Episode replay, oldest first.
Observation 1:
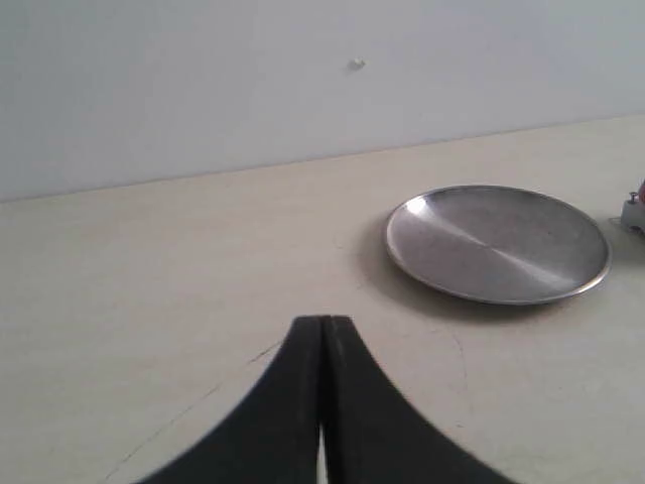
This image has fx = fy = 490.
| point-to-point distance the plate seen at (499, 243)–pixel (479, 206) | 0.06 m |
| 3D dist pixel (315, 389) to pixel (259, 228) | 0.46 m |
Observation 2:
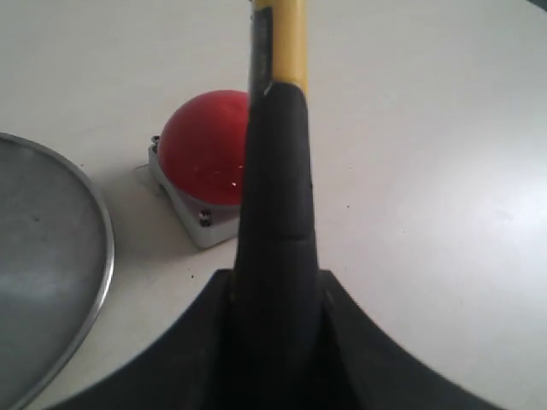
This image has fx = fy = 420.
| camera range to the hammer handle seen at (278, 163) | 0.09 m |
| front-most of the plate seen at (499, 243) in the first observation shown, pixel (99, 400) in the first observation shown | Pixel (99, 400) in the first observation shown |
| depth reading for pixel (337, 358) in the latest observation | 0.07 m |
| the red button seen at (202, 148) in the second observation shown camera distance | 0.25 m |
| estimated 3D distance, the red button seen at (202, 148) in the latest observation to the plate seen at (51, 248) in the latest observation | 0.11 m |
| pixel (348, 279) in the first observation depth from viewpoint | 0.45 m |
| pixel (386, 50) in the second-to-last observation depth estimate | 0.63 m |
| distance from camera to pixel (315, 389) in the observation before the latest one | 0.09 m |
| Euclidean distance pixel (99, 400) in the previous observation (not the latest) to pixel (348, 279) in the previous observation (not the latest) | 0.22 m |
